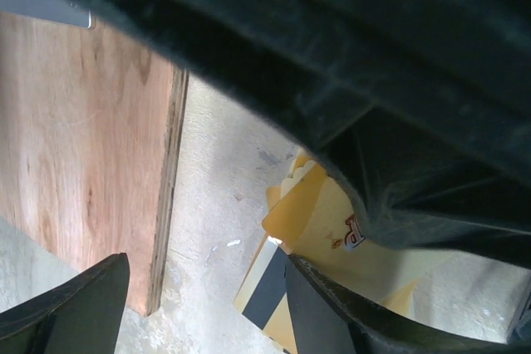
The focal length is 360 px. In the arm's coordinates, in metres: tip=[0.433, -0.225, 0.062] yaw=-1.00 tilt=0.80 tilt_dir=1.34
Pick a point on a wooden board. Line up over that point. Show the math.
Wooden board: at (73, 95)
Where the gripper would land: (261, 228)
Offset right in the picture ≈ -0.126 m
Offset up in the picture ≈ 0.064 m
Picture right, in the arm's axes = (cos(yaw), sin(yaw)) = (cos(-1.00), sin(-1.00)) = (0.540, -0.841)
Picture up, in the arm's axes = (-sin(yaw), cos(yaw)) = (0.841, 0.540)
Move = offset right * picture right + offset up * picture up = -0.126 * (0.540, -0.841) + 0.064 * (0.841, 0.540) = (-0.014, 0.141) m
Goal = tip + move = (0.433, -0.225) + (-0.014, 0.141) = (0.419, -0.084) m
Distance to move = sqrt((-0.014)^2 + 0.141^2) = 0.142 m
Lined up before the move (within 0.02 m)? 0.142 >= 0.02, so no
